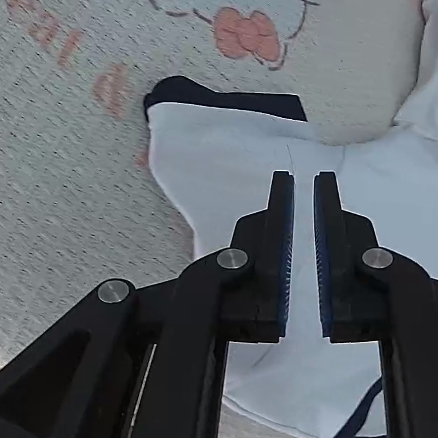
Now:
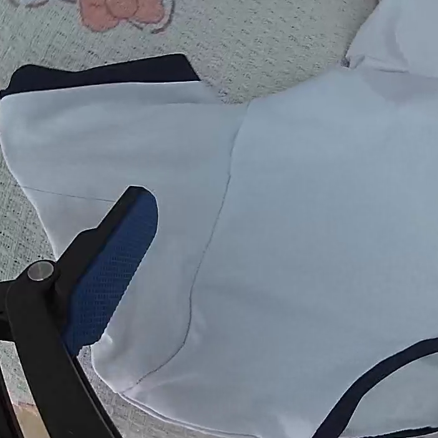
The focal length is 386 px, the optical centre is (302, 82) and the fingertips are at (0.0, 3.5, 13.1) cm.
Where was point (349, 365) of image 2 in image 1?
[371, 369]
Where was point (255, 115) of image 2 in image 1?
[349, 159]
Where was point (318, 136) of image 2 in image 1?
[390, 184]
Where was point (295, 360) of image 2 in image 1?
[341, 361]
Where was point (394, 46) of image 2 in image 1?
[433, 118]
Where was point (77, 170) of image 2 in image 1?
[211, 185]
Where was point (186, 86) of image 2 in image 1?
[299, 124]
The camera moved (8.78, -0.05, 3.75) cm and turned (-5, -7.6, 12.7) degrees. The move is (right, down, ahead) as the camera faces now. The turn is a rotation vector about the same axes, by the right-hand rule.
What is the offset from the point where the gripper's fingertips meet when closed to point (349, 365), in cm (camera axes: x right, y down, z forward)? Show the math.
Same point in image 1: (371, 369)
Lens distortion: too large to triangulate
Estimated depth ≈ 17.0 cm
Right of the camera ≈ 2.6 cm
Down from the camera ≈ 15.6 cm
Offset = (right, down, depth) − fingertips = (2.6, 15.6, 17.0) − (0.0, 3.5, 13.1) = (2.6, 12.1, 3.9) cm
If I closed now, would that point be between the fingertips? no
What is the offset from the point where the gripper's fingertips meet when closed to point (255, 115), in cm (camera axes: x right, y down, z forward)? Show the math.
Same point in image 1: (349, 159)
Lens distortion: small
Without the rotation = (349, 159) rotated by (5, 7.6, -12.7) degrees = (413, 108)
Disparity in x = 413 − 255 = 158 px
Pixels from centre = 413 − 302 = 111 px
Depth = (focal length × move right − pixels from centre × move ahead) ÷ disparity = (386 × 8.78 − 111 × 3.75) ÷ 158 = (3389.08 − 416.25) ÷ 158 = 2972.83 ÷ 158 = 18.8 cm
Right of the camera = (x − centre x) × depth ÷ focal length = (255 − 302) × 18.8 ÷ 386 = -2.3 cm
Down from the camera = (y − centre y) × depth ÷ focal length = (115 − 82) × 18.8 ÷ 386 = 1.6 cm
Offset = (right, down, depth) − fingertips = (-2.3, 1.6, 18.8) − (0.0, 3.5, 13.1) = (-2.3, -1.9, 5.7) cm
If I closed now, would that point be between the fingertips? no
